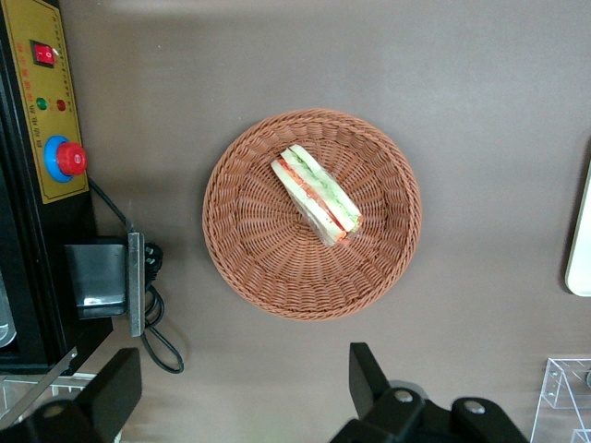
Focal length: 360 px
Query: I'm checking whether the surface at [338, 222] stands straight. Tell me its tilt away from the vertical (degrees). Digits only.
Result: 55
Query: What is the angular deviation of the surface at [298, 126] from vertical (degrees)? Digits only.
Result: 31
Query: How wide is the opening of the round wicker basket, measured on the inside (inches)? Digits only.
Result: 11
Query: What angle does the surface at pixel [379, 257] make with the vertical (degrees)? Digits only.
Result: 36
